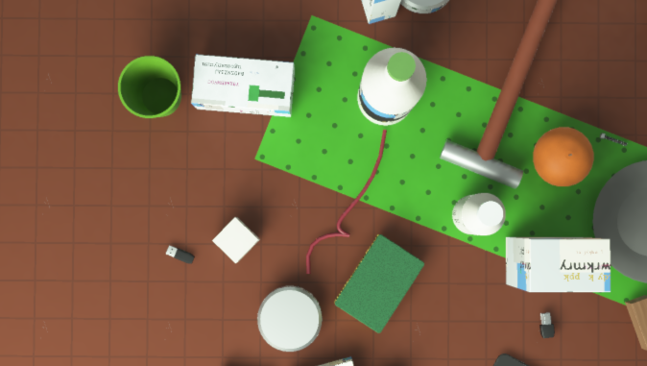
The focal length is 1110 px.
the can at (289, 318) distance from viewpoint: 1.46 meters
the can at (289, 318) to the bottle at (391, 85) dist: 0.37 meters
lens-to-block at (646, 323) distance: 1.46 meters
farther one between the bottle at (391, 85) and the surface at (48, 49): the surface at (48, 49)
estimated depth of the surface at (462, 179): 1.50 meters
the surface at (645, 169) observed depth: 1.49 meters
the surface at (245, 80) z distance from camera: 1.43 meters
